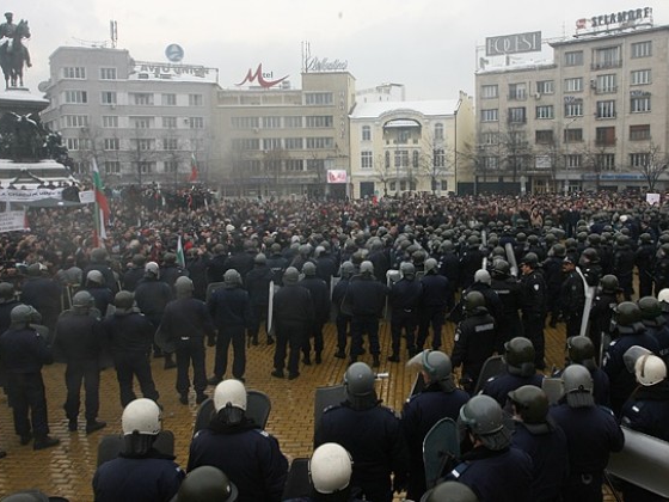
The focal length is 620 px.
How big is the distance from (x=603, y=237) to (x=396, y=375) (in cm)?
745

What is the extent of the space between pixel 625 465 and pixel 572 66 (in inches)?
2693

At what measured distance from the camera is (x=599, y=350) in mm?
9532

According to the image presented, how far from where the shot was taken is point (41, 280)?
37.4 feet

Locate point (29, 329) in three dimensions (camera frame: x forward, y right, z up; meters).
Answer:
(8.21, -3.99, -1.02)

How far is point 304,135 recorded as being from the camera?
247ft

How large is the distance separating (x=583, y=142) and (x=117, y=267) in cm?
6065

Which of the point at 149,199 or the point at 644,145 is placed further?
the point at 644,145

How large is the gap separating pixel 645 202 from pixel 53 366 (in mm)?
28351

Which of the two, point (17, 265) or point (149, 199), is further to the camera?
point (149, 199)

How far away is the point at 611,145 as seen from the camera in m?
63.2

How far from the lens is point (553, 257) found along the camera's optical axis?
1259cm

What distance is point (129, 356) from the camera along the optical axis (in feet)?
29.1

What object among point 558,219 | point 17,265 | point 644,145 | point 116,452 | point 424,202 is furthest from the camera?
point 644,145

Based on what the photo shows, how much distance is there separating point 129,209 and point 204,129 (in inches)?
1917

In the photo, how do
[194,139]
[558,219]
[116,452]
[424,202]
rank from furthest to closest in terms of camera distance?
[194,139] → [424,202] → [558,219] → [116,452]

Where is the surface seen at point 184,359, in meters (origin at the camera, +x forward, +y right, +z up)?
(9.61, -2.31, -1.66)

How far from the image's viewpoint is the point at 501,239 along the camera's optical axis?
1576cm

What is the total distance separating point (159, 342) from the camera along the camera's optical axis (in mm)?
9367

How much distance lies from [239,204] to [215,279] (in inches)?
789

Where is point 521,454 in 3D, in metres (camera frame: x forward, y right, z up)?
(3.91, 1.18, -1.29)

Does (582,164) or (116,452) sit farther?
(582,164)

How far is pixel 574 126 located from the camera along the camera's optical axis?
215 feet
